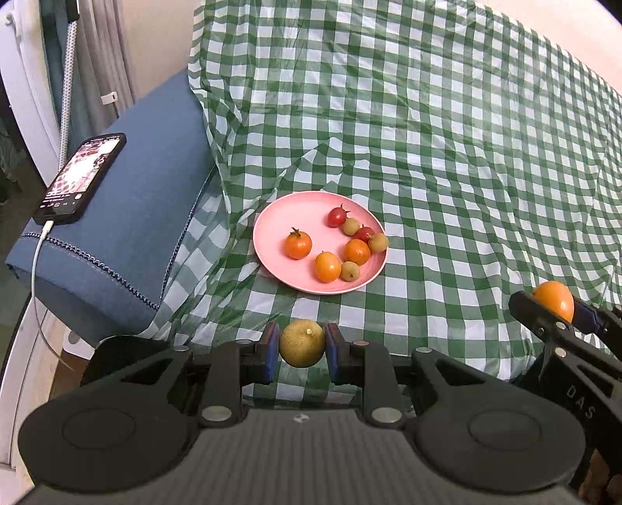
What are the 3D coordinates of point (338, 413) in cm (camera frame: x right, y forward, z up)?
(0.8, 6.0, -3.6)

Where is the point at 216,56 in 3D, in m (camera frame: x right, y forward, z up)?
(-0.187, 0.493, 0.440)

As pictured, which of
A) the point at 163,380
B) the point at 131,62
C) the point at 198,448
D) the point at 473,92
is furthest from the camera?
the point at 131,62

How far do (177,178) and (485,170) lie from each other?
65.0 centimetres

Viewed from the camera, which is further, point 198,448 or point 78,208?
point 78,208

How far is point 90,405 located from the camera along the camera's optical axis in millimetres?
50

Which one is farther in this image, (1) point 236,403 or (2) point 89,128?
(2) point 89,128

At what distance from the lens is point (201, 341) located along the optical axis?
0.328m

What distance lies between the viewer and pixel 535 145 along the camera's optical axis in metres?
0.541

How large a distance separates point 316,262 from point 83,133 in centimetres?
78.4

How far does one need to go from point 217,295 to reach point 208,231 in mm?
97

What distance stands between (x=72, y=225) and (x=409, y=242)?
0.471 metres

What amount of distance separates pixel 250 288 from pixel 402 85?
580 millimetres

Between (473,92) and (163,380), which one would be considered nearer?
(163,380)

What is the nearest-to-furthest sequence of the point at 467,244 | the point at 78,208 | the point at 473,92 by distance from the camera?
1. the point at 78,208
2. the point at 467,244
3. the point at 473,92

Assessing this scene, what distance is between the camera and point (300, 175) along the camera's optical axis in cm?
53.5

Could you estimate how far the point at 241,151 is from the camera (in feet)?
1.774

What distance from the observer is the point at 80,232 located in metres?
0.228

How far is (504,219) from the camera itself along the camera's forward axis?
515mm

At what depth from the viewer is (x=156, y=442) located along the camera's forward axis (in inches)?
1.76

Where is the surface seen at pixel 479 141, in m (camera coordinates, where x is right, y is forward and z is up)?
(0.442, 0.585, 0.297)

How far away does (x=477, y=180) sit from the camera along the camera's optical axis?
56.8cm

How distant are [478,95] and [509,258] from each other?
442 mm
